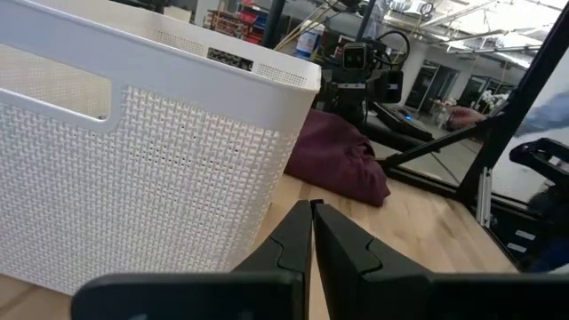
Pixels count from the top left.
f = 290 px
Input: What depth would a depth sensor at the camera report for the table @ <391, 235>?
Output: Maybe 0.393m.
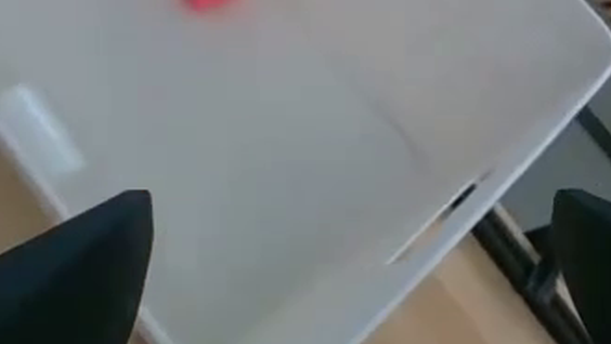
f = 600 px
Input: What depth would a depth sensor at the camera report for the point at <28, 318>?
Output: Maybe 0.069m.
